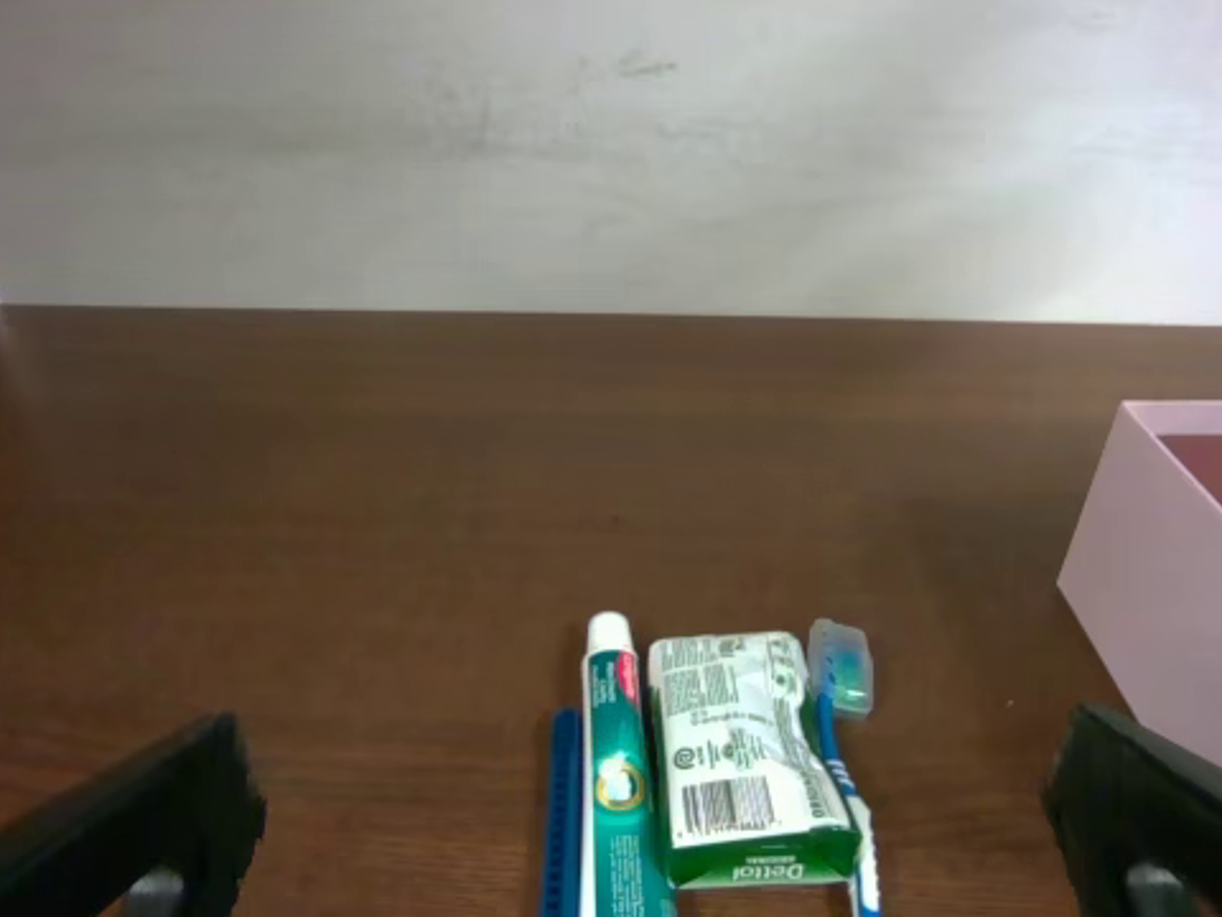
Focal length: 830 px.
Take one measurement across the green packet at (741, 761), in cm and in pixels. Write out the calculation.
Real size ≈ 5.0 cm
Opposite edges: (657, 768), (817, 755)
Apparent size = √((817 − 657)² + (768 − 755)²) = 161 px
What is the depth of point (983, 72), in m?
0.526
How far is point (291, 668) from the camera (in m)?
0.326
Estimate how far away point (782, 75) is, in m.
0.532
